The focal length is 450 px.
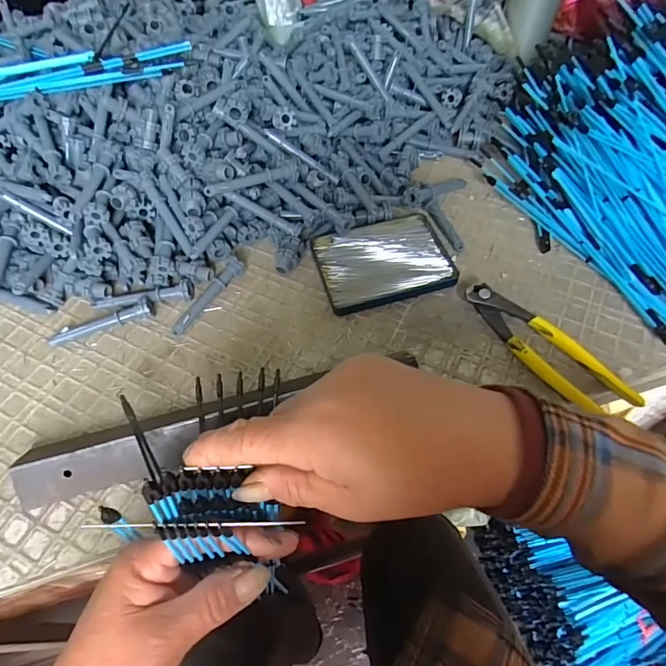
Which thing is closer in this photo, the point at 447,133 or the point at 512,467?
the point at 512,467

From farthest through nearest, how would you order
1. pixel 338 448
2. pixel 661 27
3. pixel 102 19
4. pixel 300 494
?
pixel 102 19 → pixel 661 27 → pixel 300 494 → pixel 338 448

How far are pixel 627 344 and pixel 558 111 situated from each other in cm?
26.3

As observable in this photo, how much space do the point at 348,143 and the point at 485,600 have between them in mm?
540

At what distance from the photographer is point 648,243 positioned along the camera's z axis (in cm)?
43.2

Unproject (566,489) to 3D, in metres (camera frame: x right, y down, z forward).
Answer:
(0.094, 0.063, 0.184)

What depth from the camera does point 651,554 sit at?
0.196m

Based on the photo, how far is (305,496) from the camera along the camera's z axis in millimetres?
206

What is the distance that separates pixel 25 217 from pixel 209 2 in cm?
45.9

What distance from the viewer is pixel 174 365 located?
0.404 metres

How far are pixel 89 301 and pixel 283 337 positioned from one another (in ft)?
0.635

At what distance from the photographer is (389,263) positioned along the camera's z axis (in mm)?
462

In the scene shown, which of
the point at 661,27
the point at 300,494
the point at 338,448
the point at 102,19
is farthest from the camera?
the point at 102,19

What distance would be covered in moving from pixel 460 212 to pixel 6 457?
48.1cm

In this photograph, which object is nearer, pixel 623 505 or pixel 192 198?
pixel 623 505

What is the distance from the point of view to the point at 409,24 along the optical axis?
0.581m

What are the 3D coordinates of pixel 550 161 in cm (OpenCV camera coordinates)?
(23.4, -18.5, 48.9)

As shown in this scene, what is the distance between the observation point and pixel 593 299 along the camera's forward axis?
43.1cm

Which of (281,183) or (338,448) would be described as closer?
(338,448)

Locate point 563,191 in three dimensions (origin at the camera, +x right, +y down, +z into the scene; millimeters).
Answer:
(242, -149, 477)

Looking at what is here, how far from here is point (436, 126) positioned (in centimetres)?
54.4

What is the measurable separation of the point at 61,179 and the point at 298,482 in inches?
15.80

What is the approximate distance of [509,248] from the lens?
1.537ft
